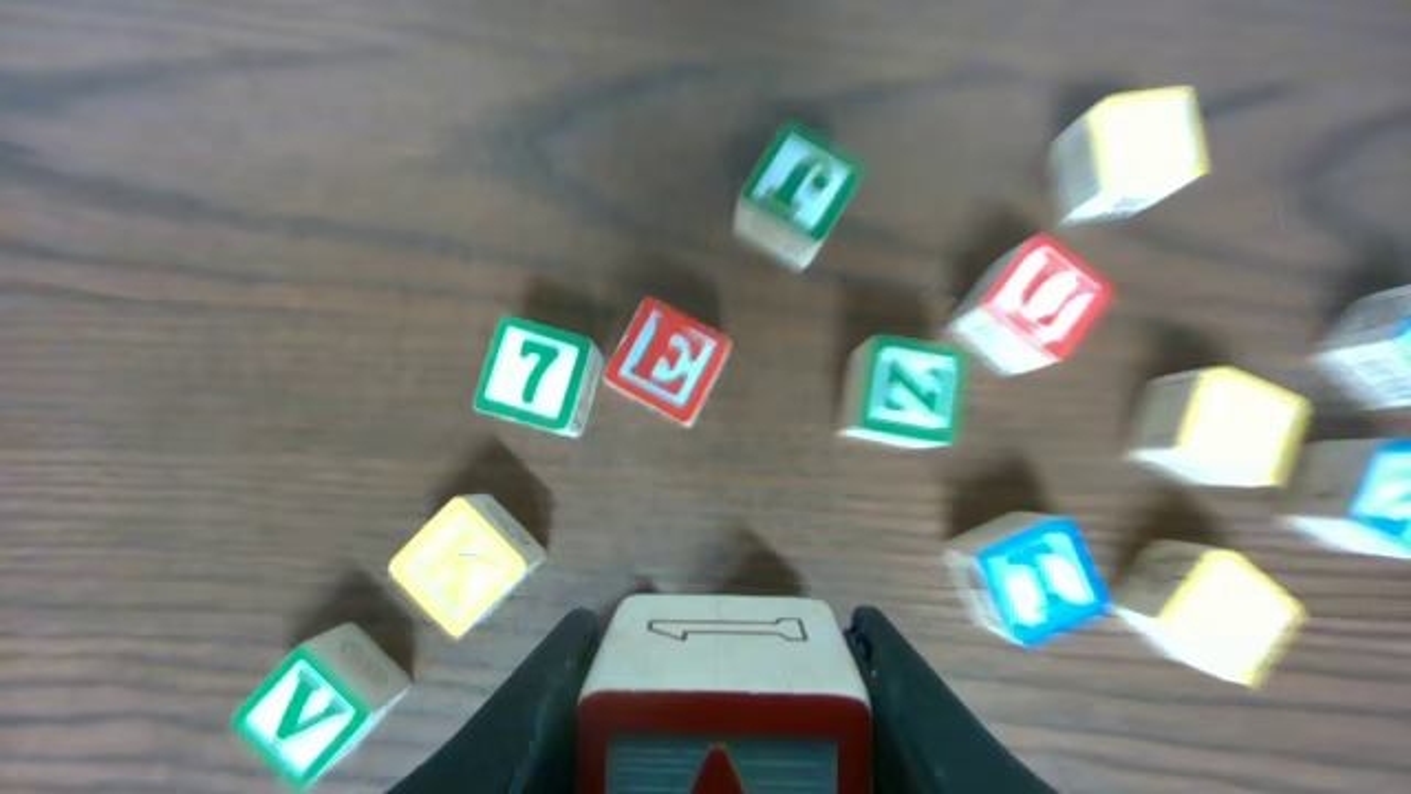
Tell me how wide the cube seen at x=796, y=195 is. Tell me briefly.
1.2 in
